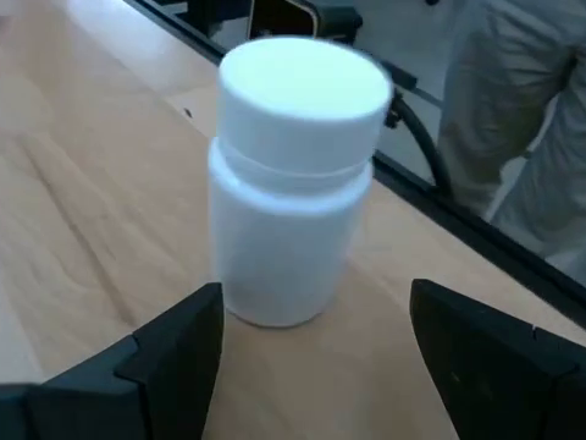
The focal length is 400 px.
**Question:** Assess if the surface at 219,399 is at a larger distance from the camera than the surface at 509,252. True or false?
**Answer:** false

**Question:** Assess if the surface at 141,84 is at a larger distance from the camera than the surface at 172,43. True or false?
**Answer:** false

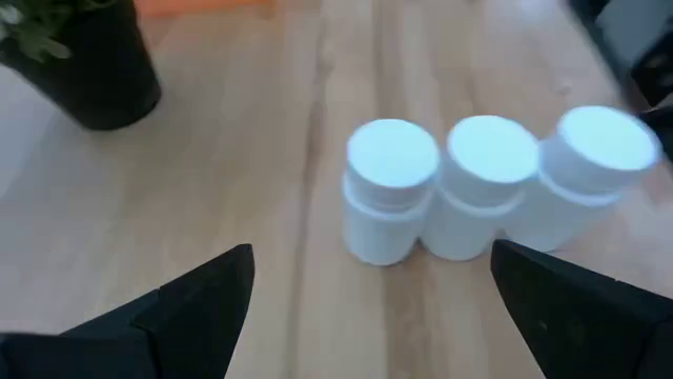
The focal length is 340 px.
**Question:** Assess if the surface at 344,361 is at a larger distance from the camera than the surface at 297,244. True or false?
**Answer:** false

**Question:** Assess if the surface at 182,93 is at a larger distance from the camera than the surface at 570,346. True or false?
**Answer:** true

